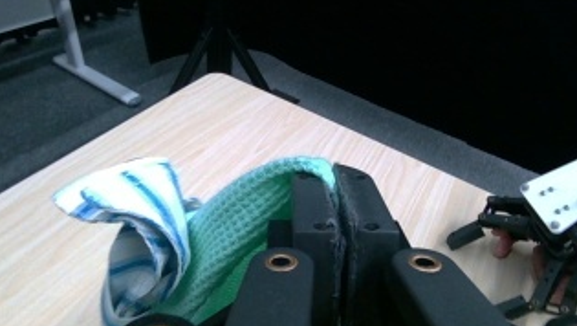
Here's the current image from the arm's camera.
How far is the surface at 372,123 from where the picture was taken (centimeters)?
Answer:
171.3 cm or so.
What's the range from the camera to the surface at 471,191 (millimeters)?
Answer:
Maybe 520 mm.
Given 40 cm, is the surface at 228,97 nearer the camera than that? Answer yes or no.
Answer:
No
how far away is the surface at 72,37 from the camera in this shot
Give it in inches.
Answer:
That's 64.8 in.
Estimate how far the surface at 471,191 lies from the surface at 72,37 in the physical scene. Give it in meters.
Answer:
About 1.686 m, straight-line.
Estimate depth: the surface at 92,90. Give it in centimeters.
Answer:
Somewhere near 168.0 cm.
